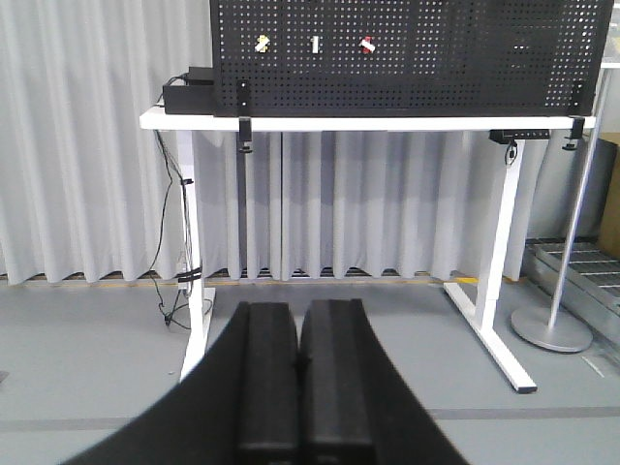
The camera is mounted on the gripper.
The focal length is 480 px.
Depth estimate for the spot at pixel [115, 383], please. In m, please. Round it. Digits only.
1.5
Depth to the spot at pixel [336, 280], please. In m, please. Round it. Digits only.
2.1
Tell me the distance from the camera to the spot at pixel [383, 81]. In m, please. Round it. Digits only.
1.2
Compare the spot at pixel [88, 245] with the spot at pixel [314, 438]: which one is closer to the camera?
spot at pixel [314, 438]
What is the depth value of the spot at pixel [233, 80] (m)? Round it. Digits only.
1.2
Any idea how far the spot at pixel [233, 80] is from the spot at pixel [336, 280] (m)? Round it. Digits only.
1.2
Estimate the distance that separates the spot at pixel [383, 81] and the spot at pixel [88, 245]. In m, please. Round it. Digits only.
1.4
